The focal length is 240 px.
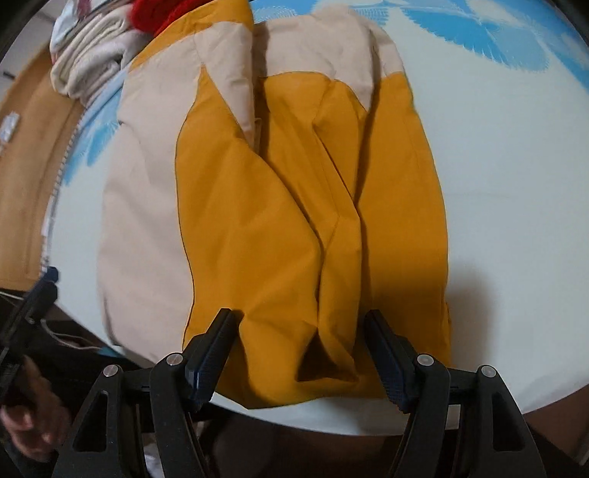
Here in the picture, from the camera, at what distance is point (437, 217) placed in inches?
5.31

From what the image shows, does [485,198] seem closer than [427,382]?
No

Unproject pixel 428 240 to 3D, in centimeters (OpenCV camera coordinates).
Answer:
(8.3, 0.0, 13.1)

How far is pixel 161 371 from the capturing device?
6.4 cm

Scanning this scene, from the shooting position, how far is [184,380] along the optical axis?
0.07 m

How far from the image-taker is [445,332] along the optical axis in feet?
0.39

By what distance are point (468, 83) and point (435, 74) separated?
36 millimetres

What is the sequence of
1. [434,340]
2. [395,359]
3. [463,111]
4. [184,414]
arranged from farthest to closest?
[463,111] > [434,340] > [395,359] > [184,414]

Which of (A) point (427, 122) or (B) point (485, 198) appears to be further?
(A) point (427, 122)

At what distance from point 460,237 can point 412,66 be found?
0.18m

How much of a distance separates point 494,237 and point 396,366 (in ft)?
0.42

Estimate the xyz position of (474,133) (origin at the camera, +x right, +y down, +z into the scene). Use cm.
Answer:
(15.0, -9.1, 14.0)

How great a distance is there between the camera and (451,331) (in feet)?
0.41

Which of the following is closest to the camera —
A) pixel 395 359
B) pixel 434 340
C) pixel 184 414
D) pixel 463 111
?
pixel 184 414

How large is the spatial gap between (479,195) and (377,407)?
173mm

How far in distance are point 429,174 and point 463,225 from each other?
4.3 cm

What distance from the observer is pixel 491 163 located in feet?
0.43

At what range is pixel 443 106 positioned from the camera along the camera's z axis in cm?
15.4

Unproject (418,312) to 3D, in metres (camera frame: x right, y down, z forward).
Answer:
(0.075, 0.044, 0.125)

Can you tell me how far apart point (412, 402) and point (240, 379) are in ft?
0.26

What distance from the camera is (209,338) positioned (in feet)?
0.28

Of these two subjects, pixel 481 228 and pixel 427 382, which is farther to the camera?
pixel 481 228

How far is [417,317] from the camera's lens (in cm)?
12.5
